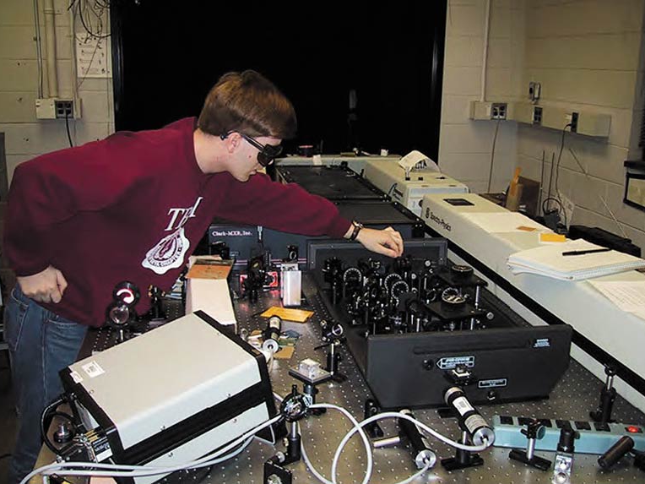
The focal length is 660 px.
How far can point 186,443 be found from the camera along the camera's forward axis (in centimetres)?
115

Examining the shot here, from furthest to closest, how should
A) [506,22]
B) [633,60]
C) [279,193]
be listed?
[506,22] > [633,60] > [279,193]

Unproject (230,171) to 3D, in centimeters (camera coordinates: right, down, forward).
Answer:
(-24, -18, 167)

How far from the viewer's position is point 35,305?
169 cm

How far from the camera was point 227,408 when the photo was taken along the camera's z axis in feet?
3.93

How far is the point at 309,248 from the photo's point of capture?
216 cm

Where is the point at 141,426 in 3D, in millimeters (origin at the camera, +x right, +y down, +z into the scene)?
(-302, 308, 1093)

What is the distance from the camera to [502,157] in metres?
4.85

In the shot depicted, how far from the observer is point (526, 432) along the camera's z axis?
51.1 inches

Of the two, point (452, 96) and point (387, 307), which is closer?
point (387, 307)

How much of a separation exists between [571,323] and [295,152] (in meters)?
2.98

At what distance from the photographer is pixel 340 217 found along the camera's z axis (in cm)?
209

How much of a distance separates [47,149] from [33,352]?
115 inches

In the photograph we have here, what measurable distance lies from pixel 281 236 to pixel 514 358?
110 centimetres

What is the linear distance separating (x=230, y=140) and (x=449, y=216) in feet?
3.54

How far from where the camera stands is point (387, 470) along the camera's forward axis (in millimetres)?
1272

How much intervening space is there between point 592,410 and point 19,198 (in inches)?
54.5

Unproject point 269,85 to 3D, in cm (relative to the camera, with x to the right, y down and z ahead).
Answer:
(-13, -38, 158)

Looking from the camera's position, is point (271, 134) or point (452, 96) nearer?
point (271, 134)

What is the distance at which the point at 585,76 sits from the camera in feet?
12.9

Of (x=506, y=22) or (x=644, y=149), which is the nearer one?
(x=644, y=149)

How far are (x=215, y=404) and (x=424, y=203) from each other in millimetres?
1670

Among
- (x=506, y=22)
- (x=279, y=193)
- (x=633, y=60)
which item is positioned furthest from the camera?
(x=506, y=22)
